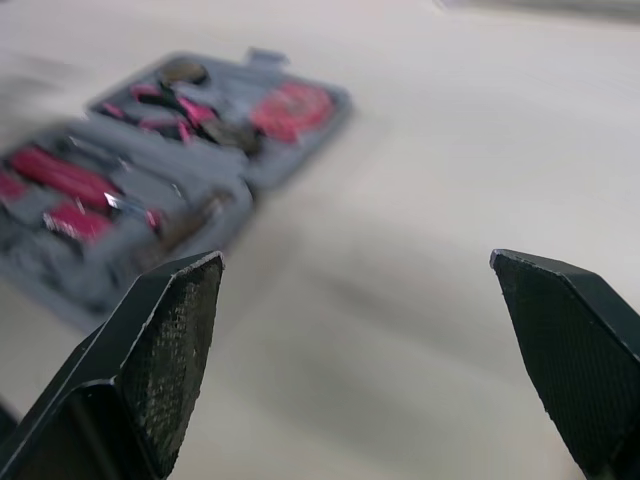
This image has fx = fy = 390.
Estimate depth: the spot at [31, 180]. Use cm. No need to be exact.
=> 27
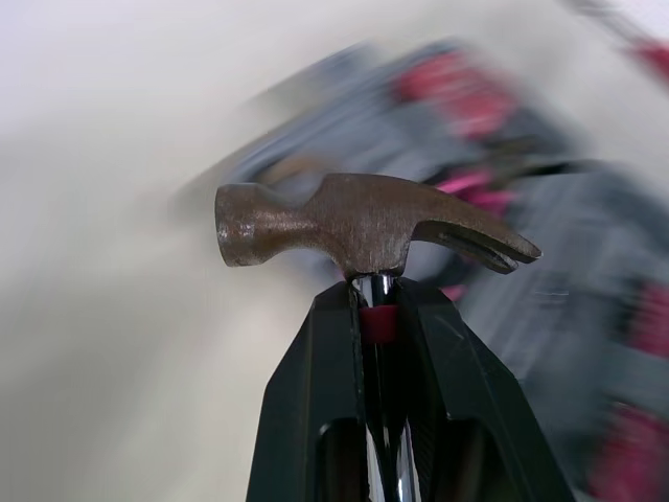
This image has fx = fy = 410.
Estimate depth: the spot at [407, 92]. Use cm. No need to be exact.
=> 23
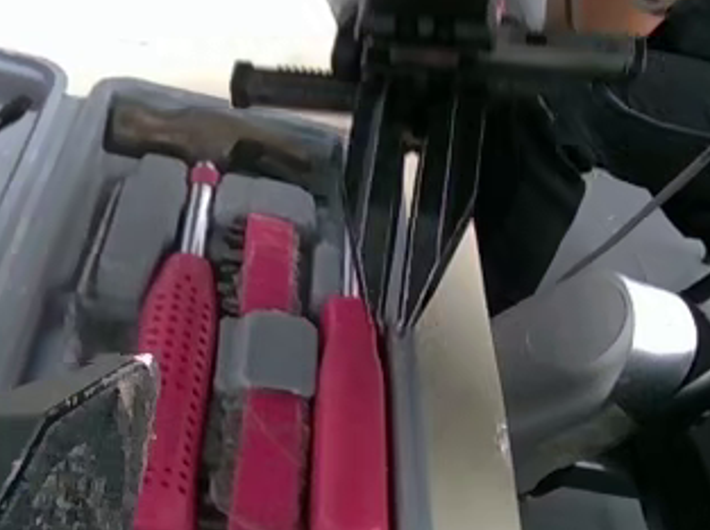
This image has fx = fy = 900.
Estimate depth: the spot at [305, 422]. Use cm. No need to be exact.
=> 24
